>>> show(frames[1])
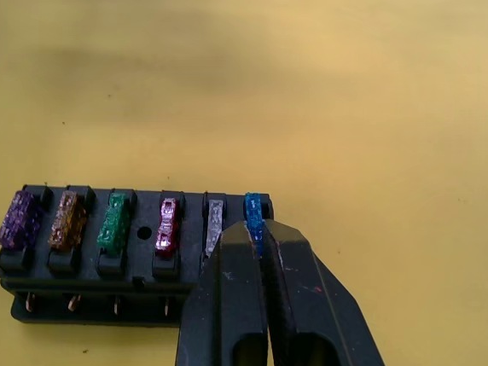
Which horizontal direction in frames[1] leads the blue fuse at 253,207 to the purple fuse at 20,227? left
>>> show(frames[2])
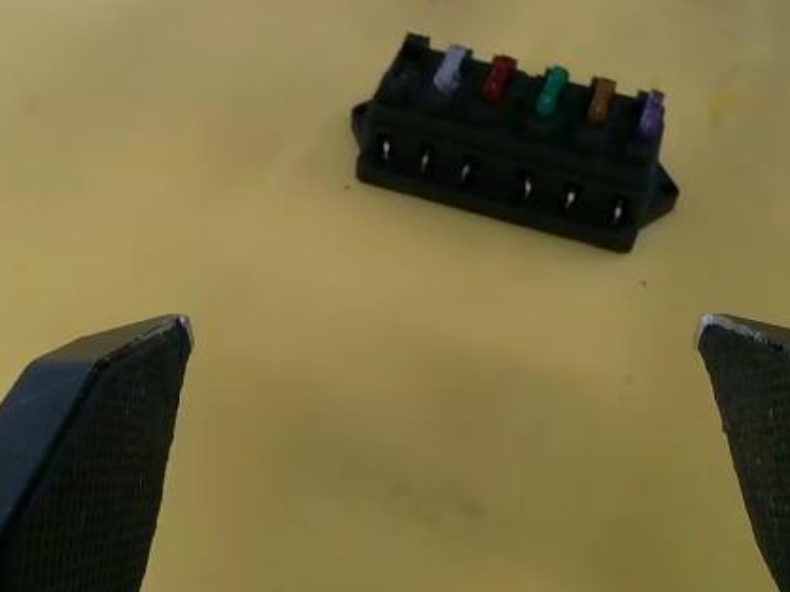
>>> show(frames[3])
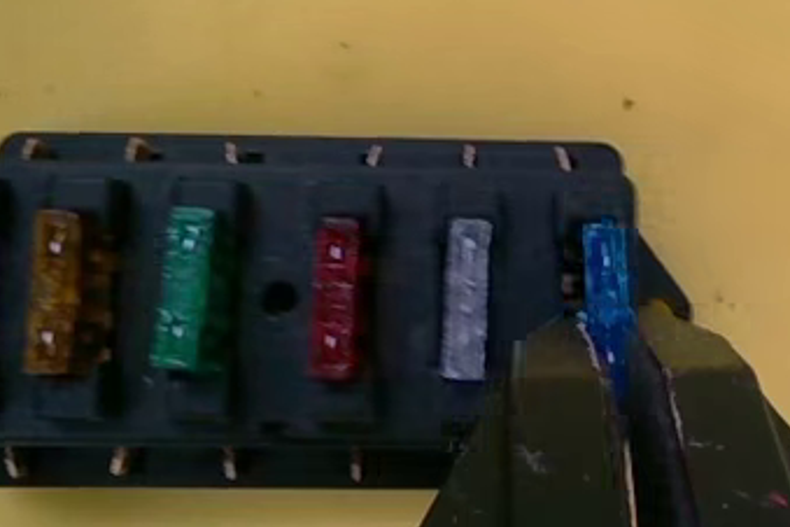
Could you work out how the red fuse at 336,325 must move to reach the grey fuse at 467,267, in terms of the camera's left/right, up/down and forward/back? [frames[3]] 1.6 cm right, 0.7 cm up, 0.5 cm forward
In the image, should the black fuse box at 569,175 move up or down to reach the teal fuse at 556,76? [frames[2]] up
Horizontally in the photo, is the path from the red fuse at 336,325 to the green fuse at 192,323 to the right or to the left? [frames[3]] left
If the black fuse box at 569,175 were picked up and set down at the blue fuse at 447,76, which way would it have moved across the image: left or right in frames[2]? left
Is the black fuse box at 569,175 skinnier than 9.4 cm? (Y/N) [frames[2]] Y
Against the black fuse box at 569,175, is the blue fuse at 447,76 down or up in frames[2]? up
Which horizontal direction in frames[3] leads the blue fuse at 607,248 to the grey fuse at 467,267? left
